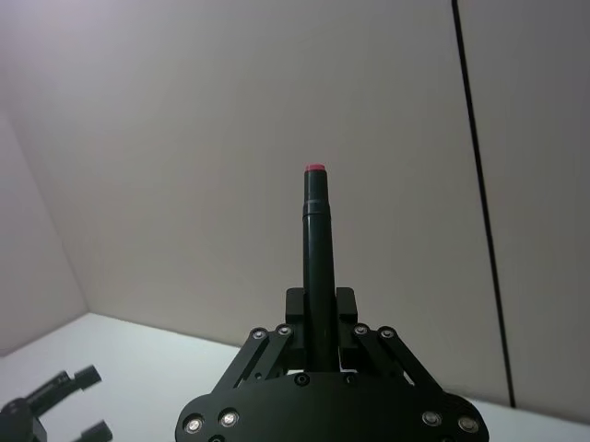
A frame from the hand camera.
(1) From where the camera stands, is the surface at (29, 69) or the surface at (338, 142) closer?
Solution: surface at (338, 142)
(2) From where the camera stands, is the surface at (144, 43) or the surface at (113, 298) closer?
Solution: surface at (144, 43)
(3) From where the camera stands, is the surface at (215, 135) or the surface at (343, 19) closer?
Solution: surface at (343, 19)
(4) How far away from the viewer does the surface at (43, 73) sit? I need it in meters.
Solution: 0.669
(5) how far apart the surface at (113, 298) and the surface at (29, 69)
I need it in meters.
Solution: 0.507
